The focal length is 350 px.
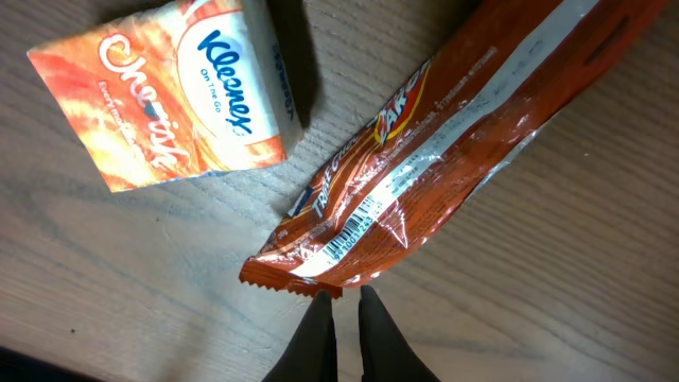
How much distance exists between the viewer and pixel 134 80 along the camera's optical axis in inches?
4.04

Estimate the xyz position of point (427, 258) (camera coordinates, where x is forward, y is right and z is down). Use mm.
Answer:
(162, 43, 32)

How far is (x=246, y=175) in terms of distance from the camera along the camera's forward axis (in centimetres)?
15.0

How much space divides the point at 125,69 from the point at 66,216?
117mm

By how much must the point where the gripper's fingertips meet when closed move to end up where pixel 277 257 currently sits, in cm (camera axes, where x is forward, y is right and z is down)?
(3.9, -2.3, -0.9)

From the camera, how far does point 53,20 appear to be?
0.410 feet

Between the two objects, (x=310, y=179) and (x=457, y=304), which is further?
(x=457, y=304)

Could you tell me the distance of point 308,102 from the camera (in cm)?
13.0

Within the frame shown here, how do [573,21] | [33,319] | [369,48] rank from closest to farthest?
[573,21], [369,48], [33,319]

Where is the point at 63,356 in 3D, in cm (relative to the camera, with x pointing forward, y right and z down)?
(24.7, -19.8, 12.0)

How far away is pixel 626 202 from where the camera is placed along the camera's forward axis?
0.136 metres

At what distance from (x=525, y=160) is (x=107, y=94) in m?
0.148

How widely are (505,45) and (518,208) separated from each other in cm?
7.0

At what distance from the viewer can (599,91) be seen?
0.117 metres

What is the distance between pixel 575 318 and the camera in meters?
0.171

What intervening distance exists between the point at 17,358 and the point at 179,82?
291 mm

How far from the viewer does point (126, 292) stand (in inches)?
7.91

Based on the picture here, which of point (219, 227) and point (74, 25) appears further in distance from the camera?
point (219, 227)

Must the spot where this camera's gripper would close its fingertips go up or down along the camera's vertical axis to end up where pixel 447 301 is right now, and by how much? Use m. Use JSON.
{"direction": "down", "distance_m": 0.022}

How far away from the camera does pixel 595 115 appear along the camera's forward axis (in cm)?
12.0

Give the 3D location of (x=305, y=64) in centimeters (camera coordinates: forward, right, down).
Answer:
(12.3, -1.1, -4.5)

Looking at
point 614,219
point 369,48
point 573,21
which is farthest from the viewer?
point 614,219

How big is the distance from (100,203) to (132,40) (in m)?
0.104

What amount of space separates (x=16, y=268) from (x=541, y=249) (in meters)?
0.286

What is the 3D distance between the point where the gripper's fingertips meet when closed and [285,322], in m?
0.114

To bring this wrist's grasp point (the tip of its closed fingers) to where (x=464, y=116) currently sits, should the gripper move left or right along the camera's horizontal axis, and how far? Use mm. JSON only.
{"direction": "right", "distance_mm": 42}

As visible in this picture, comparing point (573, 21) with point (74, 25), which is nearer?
point (573, 21)
